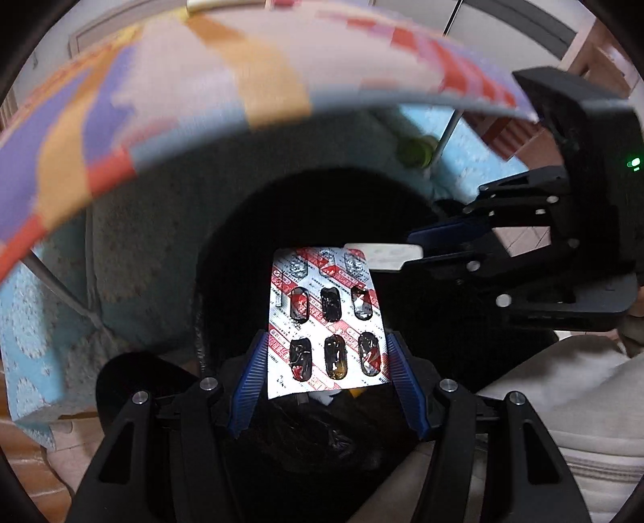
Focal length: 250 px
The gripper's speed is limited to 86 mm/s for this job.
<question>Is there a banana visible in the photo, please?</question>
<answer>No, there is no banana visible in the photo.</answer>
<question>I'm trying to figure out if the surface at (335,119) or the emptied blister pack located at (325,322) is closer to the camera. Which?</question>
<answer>The emptied blister pack located at (325,322)</answer>
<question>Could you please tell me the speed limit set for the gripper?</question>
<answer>The gripper's speed limit is 86 mm/s.</answer>
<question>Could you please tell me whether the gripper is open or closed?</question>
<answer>The gripper is partly open, with its jaws on either side of the item between them.</answer>
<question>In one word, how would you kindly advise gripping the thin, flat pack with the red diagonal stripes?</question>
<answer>Gently</answer>
